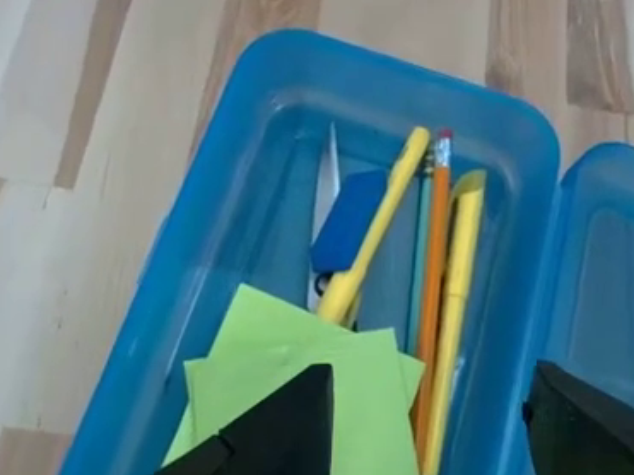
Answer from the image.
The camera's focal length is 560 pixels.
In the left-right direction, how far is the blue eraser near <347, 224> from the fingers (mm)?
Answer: 24mm left
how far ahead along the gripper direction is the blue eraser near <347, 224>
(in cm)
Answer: ~13.4cm
